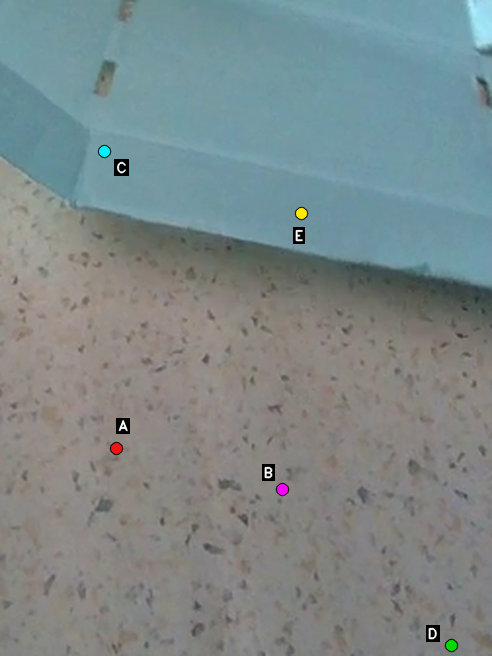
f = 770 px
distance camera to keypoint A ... 7.8 inches
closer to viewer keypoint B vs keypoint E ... keypoint B
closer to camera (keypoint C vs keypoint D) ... keypoint D
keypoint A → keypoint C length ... 3.7 inches
